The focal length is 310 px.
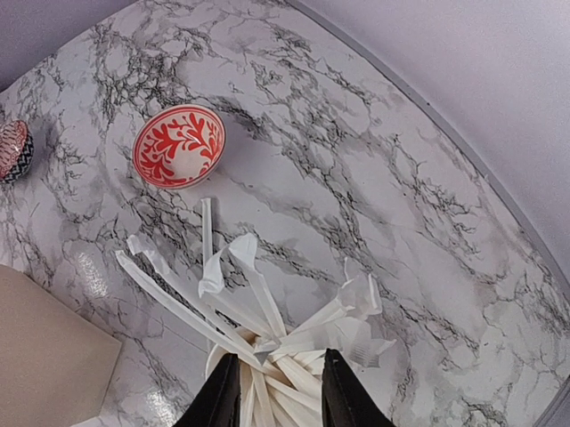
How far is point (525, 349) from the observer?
0.290m

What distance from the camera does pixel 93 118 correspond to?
1.418ft

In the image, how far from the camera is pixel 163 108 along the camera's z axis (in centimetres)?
43.0

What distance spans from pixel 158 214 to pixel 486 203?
0.444m

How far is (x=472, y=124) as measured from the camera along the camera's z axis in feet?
1.258

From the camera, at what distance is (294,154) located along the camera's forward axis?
1.291 feet

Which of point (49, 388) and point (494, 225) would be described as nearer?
point (49, 388)

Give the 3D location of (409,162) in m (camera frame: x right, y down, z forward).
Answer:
(0.178, -0.067, 0.387)

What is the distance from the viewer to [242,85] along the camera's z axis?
439 millimetres

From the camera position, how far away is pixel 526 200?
0.354 m

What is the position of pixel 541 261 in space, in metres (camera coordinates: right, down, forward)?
(0.385, 0.072, 0.331)

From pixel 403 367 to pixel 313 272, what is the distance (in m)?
0.154

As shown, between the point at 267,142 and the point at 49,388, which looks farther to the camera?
the point at 267,142

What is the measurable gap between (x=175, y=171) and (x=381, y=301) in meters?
0.294

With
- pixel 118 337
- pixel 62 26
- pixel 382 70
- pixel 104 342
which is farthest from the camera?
pixel 62 26

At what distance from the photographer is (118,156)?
40.2 cm

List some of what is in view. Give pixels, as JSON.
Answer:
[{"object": "straws", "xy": [294, 348]}]

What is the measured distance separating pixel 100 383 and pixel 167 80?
0.451 meters
